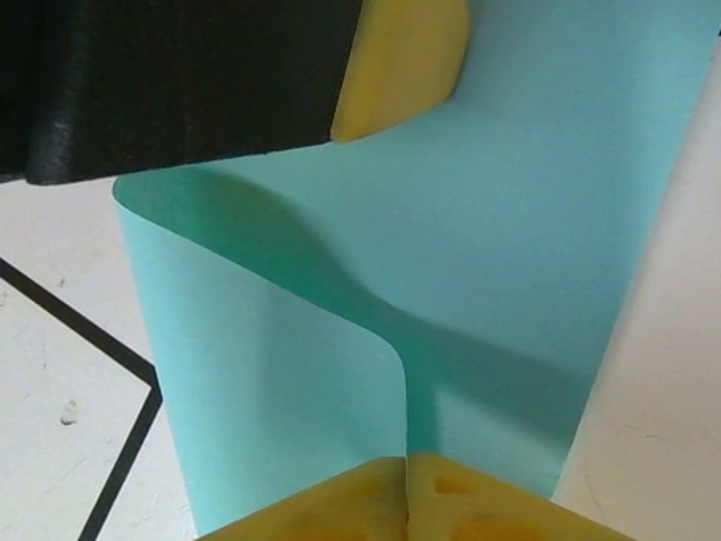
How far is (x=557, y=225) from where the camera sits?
0.102 metres

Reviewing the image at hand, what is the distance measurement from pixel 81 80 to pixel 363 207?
0.189 ft

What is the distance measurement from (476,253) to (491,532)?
0.160ft

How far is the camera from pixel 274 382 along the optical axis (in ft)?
0.388

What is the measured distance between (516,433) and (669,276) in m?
0.034

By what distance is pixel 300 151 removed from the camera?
124 mm

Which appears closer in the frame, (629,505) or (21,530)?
(629,505)

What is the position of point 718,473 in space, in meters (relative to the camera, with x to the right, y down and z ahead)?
(0.052, 0.029, 0.088)

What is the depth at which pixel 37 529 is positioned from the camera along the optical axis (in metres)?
0.136

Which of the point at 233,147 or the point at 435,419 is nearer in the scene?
the point at 233,147

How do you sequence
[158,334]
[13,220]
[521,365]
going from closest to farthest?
1. [521,365]
2. [158,334]
3. [13,220]

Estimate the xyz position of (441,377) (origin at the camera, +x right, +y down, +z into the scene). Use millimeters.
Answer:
(14, 18, 106)

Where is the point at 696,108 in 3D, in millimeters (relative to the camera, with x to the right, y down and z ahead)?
(53, -26, 96)

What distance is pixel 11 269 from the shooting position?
0.496 ft

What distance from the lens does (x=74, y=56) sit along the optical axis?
0.068 meters

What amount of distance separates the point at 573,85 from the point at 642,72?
0.011 m

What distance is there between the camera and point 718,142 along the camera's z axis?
94mm

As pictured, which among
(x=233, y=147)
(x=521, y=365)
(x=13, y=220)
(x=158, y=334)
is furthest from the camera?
(x=13, y=220)

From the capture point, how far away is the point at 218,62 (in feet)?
0.240

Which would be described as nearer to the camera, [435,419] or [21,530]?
[435,419]

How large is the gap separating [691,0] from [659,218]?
37 mm

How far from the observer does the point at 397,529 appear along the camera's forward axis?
6.9 centimetres

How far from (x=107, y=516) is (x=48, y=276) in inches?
2.16
